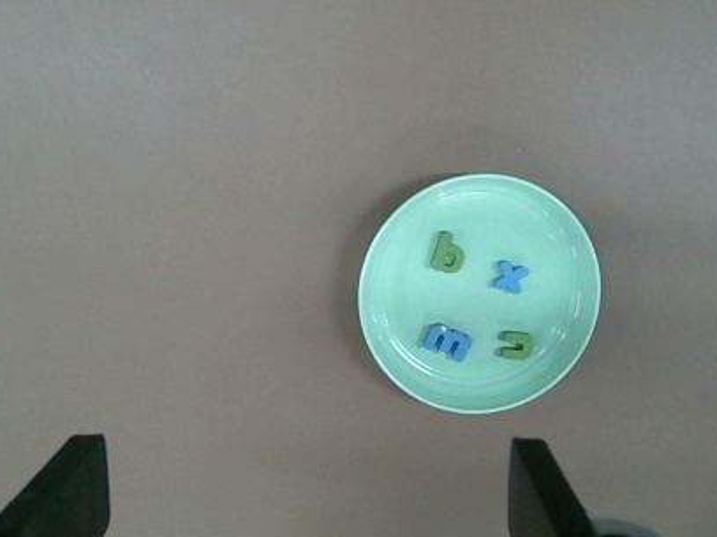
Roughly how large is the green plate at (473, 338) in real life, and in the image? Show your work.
Real size ≈ 19.8 cm
Edge pixels: (360, 294), (599, 294)
Size in the image = 599 − 360 = 239 px
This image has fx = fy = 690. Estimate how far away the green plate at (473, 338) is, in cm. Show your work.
Depth = focal length × real size / size in the image = 690 × 19.8 / 239 = 57.2 cm
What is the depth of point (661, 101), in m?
0.571
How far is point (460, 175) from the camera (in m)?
0.569
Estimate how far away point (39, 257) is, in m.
0.558
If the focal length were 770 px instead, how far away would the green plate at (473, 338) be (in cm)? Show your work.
Depth = focal length × real size / size in the image = 770 × 19.8 / 239 = 63.8 cm
